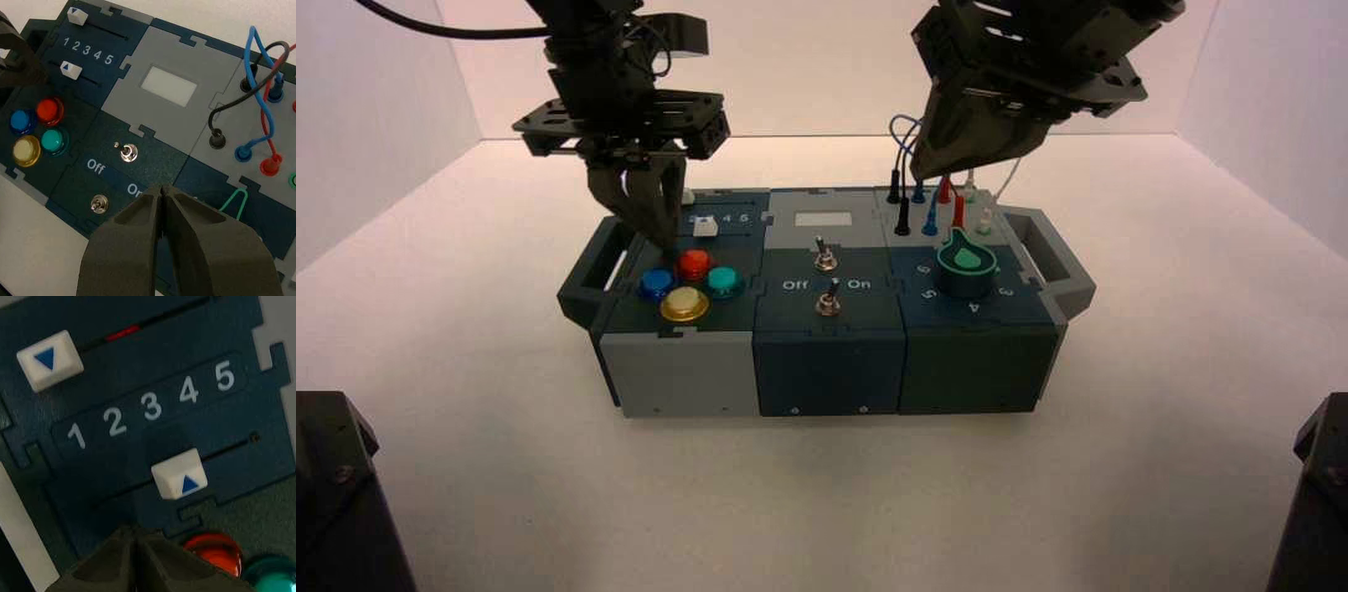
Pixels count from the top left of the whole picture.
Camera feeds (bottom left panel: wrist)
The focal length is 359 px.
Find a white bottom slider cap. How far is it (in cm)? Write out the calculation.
Location: (180, 474)
Opposite edges: (156, 486), (202, 466)
Size in the image = √((202 − 156)² + (486 − 466)²) = 50 px
Actual size ≈ 1.9 cm
Distance from the camera = focal length × actual size / size in the image = 359 × 1.9 / 50 = 13.6 cm
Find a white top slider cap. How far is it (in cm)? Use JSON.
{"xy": [50, 362], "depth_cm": 11.1}
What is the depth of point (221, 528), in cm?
15.3
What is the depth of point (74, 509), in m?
0.14
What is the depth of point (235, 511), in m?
0.15
